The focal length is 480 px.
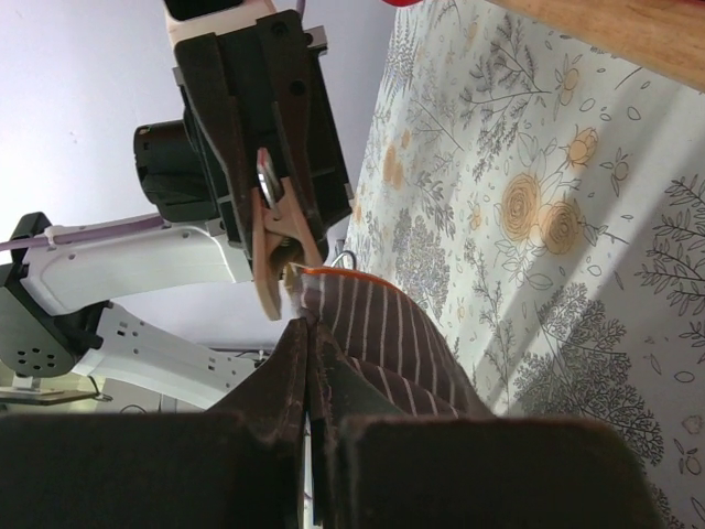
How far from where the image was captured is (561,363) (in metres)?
0.242

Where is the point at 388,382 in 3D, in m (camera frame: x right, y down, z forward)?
(0.009, 0.031, 0.124)

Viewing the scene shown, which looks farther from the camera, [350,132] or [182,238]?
[350,132]

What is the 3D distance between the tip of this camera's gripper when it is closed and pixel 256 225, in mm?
45

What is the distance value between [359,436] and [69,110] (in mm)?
707

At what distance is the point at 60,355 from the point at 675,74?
17.84 inches

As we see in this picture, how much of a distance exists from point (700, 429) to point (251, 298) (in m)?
0.742

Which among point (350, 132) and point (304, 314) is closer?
point (304, 314)

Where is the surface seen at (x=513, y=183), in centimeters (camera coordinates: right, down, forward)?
(9.6, -4.9, 29.6)

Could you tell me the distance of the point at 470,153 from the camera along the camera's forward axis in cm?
35.2

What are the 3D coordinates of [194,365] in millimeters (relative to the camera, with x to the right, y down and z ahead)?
(-169, 107, 494)

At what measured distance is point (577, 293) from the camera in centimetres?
23.4

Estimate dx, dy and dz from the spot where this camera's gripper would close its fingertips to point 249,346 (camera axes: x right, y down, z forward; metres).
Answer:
(-0.188, 0.140, 0.765)

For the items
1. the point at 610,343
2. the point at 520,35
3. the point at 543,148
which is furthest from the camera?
the point at 520,35

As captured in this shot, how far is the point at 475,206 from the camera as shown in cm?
34.2

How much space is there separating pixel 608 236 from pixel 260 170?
15.4cm

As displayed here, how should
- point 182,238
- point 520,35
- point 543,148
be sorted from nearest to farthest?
point 543,148 < point 520,35 < point 182,238

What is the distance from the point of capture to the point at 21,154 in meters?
0.619

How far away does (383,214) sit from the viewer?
56.2cm

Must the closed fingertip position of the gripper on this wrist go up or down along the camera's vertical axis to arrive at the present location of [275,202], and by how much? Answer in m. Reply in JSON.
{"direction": "up", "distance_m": 0.042}

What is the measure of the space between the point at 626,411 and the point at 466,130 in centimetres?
22.8

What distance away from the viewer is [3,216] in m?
0.668

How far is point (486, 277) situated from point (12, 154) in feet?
2.129

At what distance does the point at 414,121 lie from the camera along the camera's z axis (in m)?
0.473

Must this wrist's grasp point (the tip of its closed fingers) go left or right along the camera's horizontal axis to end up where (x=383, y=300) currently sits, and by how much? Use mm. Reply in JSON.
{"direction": "right", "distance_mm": 23}

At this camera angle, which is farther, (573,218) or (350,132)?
(350,132)

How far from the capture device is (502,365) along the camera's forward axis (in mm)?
293
